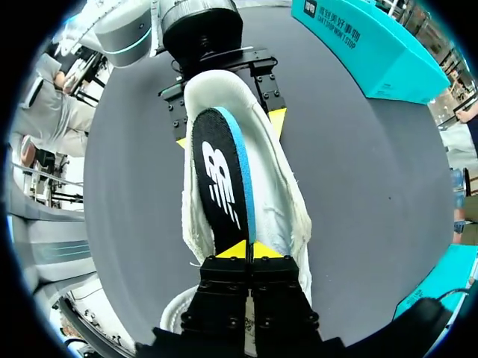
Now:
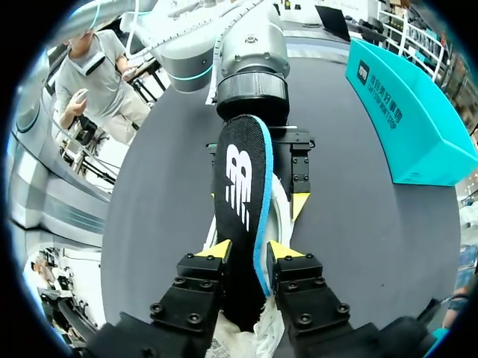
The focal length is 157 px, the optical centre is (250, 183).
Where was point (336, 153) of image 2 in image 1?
[300, 76]
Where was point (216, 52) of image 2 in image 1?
[154, 7]
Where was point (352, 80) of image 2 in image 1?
[299, 17]
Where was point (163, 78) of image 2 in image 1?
[103, 77]
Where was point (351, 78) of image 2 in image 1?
[298, 16]
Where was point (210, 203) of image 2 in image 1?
[181, 159]
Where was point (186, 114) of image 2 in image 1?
[133, 89]
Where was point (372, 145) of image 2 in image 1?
[335, 66]
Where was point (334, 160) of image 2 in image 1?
[301, 82]
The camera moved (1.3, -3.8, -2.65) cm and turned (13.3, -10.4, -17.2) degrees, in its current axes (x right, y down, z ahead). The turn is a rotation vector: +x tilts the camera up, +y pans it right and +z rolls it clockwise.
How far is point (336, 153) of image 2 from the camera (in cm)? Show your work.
Match in image 1: (300, 76)
Lens distortion: too large to triangulate
Depth by eye: about 24.0 cm
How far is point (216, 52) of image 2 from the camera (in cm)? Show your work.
Match in image 1: (154, 7)
Lens distortion: too large to triangulate
Depth by eye: about 15.8 cm
